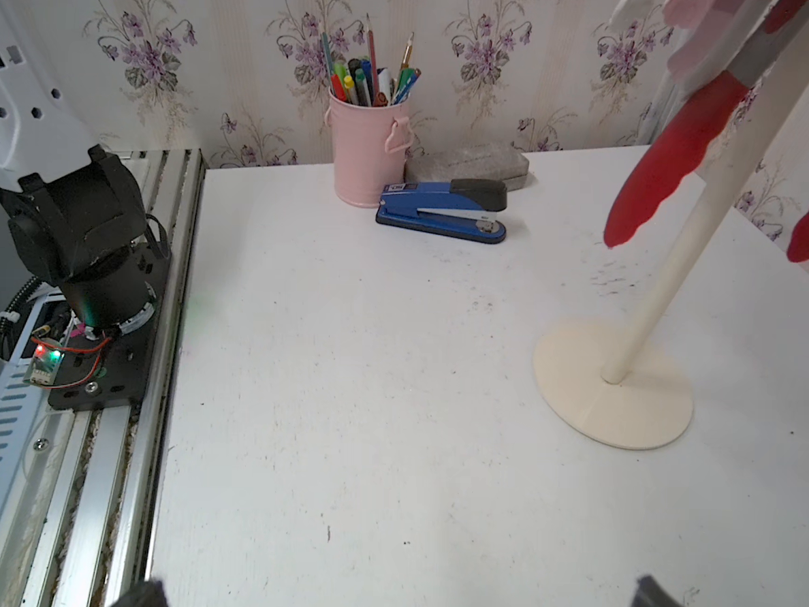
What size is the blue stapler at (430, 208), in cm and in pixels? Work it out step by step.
Real span ≈ 13.9 cm
Edges: (379, 206), (498, 211)
Span in the image = √((498 − 379)² + (211 − 206)²) = 119 px
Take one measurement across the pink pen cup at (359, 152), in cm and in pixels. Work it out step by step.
Real span ≈ 8.5 cm
Edges: (333, 151), (405, 155)
Span in the image = √((405 − 333)² + (155 − 151)²) = 72 px
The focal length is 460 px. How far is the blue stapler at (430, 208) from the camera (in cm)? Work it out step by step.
Distance = focal length × real span ÷ span in the image = 460 × 13.9 ÷ 119 = 53.7 cm
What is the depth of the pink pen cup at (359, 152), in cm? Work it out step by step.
Distance = focal length × real span ÷ span in the image = 460 × 8.5 ÷ 72 = 54.3 cm
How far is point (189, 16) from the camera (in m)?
0.55
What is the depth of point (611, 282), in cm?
51.3
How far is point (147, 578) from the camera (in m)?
0.30
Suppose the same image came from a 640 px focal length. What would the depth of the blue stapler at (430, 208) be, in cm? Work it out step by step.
Distance = focal length × real span ÷ span in the image = 640 × 13.9 ÷ 119 = 74.8 cm
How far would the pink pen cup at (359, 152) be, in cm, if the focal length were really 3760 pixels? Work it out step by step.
Distance = focal length × real span ÷ span in the image = 3760 × 8.5 ÷ 72 = 443.9 cm
